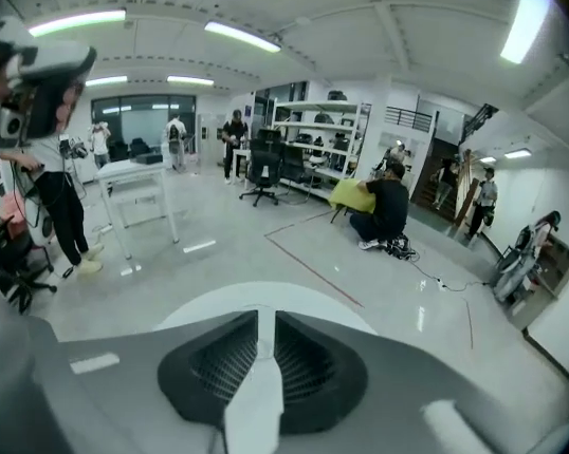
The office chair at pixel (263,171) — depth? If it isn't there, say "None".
Estimated at 2.37 m.
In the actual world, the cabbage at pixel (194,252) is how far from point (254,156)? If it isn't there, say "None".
None
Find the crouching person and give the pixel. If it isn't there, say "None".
(388,207)
